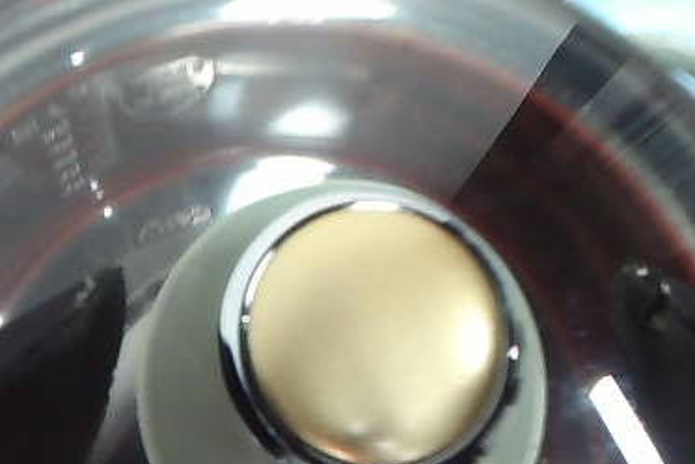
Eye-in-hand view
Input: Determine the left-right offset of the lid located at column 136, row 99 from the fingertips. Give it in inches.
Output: 2.5 in to the left
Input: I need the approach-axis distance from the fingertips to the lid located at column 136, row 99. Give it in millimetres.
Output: 98 mm
